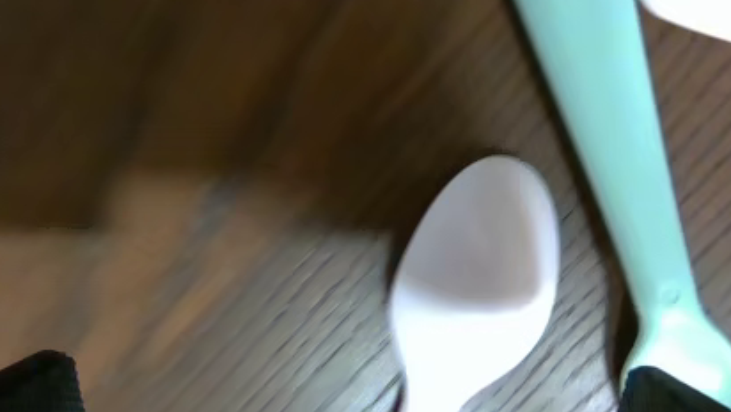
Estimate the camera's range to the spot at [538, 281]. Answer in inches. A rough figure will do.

5

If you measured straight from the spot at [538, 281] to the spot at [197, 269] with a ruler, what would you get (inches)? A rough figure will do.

3

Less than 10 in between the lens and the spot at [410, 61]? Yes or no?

Yes

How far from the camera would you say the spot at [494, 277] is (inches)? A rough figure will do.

5

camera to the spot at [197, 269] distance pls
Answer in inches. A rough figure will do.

5

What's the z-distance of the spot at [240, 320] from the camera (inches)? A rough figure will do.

5

